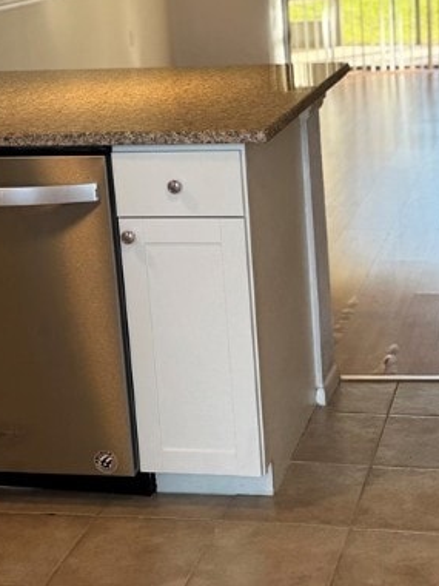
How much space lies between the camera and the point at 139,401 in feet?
9.13

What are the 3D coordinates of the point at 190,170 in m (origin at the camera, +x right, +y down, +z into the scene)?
(-0.06, -0.26, 2.57)

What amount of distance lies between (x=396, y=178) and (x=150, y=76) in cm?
274

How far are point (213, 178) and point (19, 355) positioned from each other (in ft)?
2.10

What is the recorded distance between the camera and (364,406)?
3271mm

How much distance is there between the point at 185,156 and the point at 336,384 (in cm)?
108

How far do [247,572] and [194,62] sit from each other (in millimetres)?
7789

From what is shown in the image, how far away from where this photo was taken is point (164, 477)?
113 inches

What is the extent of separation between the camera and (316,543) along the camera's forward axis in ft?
8.54

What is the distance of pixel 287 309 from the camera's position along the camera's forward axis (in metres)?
2.94

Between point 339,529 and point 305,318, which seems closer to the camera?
point 339,529

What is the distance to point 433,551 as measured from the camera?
2527mm

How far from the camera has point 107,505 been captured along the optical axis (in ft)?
9.40

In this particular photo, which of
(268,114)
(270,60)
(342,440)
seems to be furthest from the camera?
(270,60)

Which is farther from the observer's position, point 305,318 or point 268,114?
point 305,318

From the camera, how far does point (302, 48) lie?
9.64 meters

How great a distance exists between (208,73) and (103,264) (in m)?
0.87

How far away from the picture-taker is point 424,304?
4.02 m

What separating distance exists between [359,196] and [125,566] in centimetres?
323

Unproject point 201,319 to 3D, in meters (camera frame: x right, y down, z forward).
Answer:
(-0.04, 0.06, 2.68)

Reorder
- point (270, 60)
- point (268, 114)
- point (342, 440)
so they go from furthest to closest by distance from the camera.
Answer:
point (270, 60), point (342, 440), point (268, 114)

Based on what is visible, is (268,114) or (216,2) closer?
(268,114)

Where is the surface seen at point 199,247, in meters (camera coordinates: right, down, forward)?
(-0.04, -0.10, 2.63)
